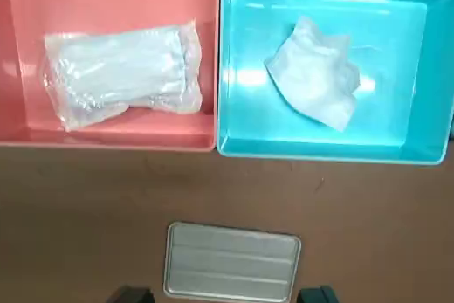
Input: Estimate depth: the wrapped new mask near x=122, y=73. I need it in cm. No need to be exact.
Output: approximately 49 cm
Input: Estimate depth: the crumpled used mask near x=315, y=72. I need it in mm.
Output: approximately 507 mm
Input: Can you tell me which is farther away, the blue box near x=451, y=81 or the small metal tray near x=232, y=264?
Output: the small metal tray
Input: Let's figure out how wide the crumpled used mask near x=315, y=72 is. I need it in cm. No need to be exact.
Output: approximately 13 cm
